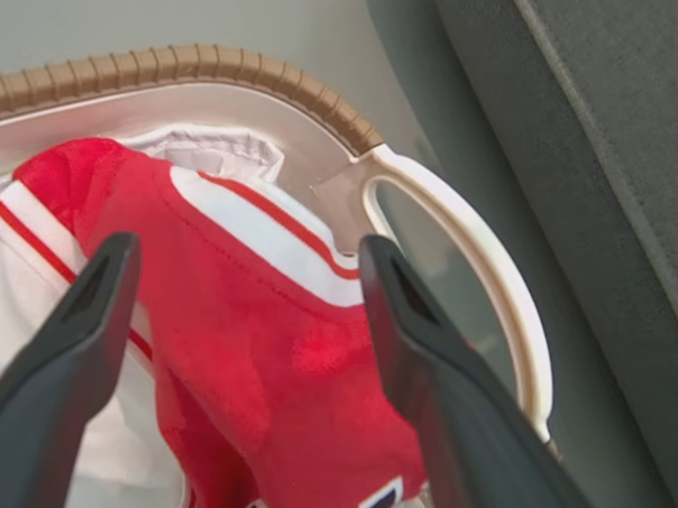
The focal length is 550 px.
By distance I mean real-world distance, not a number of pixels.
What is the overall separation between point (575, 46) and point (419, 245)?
14.8cm

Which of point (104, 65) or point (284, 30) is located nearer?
point (104, 65)

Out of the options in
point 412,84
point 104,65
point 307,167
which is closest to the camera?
point 104,65

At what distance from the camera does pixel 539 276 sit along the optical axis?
0.445m

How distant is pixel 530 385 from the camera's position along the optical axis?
0.619 feet

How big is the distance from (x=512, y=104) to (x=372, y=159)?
0.209 m

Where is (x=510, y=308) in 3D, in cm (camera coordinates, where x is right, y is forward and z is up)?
(5.3, 18.7, -1.7)

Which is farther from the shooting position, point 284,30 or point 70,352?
point 284,30

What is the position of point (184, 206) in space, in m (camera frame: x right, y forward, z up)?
(-0.039, 0.138, 0.012)

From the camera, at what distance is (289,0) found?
0.386 metres

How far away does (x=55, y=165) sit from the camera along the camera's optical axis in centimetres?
16.0

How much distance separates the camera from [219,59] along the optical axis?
6.78 inches

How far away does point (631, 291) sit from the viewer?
0.353m

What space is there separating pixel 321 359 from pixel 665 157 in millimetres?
251

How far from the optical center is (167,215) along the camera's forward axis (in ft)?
0.454

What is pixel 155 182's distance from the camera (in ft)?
0.471

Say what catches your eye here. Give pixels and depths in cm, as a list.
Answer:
- jersey (256, 317): 13.2 cm

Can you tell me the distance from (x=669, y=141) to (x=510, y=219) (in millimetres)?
152
